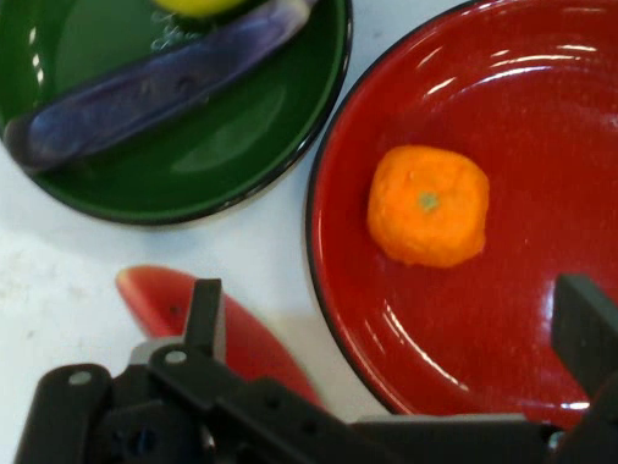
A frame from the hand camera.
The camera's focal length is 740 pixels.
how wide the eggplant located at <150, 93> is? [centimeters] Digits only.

3.5

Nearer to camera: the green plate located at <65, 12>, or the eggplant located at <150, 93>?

eggplant

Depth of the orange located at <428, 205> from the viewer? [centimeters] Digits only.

35.0

